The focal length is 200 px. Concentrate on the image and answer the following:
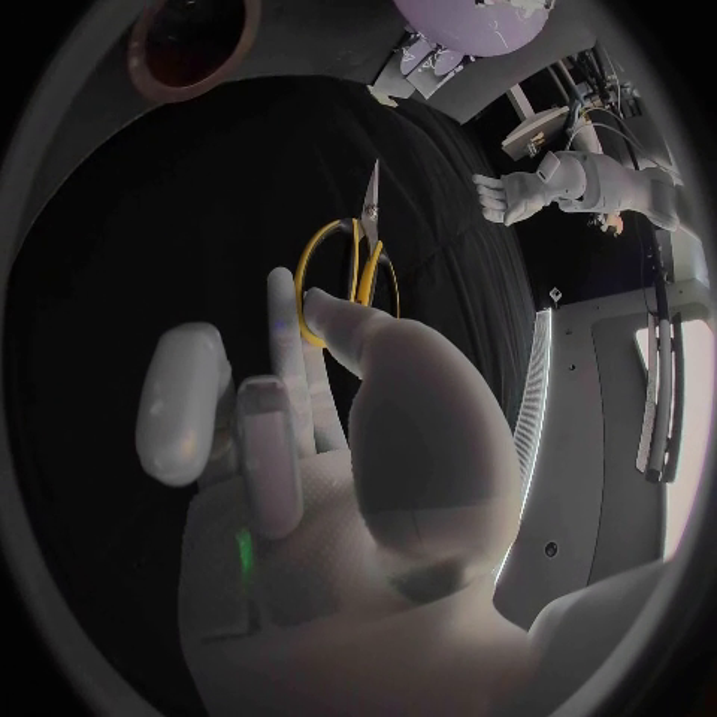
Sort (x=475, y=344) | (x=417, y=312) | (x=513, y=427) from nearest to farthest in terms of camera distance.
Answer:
1. (x=417, y=312)
2. (x=475, y=344)
3. (x=513, y=427)

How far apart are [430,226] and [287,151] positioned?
0.666 metres

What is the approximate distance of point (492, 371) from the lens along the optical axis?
3.492ft

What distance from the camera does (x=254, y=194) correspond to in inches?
16.98

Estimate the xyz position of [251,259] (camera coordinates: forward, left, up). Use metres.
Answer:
(0.428, 0.243, 0.191)

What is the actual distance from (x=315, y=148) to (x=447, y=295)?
721 mm

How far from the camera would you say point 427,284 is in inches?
30.42

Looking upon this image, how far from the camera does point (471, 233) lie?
3.460 feet

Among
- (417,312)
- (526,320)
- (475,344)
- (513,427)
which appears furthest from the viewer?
(526,320)

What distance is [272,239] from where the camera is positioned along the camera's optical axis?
0.456m

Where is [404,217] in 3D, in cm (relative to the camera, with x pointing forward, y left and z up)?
(73.4, -21.0, 46.1)

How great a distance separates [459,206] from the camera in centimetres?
101.2

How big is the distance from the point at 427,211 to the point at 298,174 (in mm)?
630

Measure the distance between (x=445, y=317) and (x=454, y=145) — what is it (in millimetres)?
1331

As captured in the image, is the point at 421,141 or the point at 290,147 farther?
the point at 421,141

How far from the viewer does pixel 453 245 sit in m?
0.917

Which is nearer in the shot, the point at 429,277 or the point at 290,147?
the point at 290,147

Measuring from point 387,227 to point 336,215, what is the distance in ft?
0.715

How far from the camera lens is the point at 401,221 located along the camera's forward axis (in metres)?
0.721

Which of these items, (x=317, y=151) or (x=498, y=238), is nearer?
(x=317, y=151)

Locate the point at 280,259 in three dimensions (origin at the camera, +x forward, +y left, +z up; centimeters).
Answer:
(46.4, 18.2, 19.9)

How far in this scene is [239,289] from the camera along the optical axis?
1.346ft

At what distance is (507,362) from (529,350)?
0.843 metres
